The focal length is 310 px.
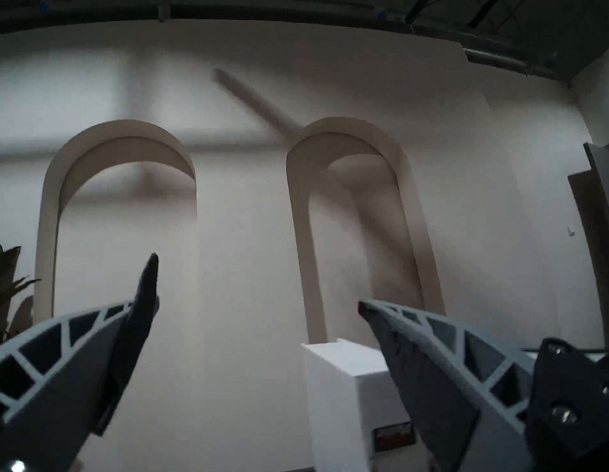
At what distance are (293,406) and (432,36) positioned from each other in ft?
9.384

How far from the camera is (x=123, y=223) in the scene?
5.203ft

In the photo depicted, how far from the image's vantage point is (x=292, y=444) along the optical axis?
136.7 centimetres

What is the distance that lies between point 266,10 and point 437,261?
1.994 meters

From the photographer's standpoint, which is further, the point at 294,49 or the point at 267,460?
the point at 294,49

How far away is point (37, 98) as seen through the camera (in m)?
1.418

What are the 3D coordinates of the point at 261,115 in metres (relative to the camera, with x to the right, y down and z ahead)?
(-0.240, -0.700, 1.753)

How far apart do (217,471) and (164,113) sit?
1799mm

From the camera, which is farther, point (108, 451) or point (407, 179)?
point (407, 179)

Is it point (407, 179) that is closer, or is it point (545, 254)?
point (407, 179)

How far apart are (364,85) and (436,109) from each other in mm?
538

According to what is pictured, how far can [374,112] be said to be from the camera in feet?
6.442

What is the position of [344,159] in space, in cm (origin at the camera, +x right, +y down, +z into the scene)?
(26.8, -49.4, 204.4)

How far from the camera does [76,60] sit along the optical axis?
1533mm

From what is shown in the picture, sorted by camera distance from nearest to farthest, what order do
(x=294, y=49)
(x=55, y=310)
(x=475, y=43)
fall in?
(x=55, y=310) → (x=294, y=49) → (x=475, y=43)

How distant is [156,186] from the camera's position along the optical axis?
5.511ft

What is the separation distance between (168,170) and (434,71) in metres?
2.002

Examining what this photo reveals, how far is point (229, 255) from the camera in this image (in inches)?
59.40

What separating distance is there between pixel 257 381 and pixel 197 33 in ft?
6.754

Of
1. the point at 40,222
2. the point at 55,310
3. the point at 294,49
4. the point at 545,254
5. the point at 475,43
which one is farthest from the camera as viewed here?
the point at 475,43

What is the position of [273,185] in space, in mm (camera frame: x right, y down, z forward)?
(-159, -266, 1661)

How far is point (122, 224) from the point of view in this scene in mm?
1583

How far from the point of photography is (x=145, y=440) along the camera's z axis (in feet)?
4.482
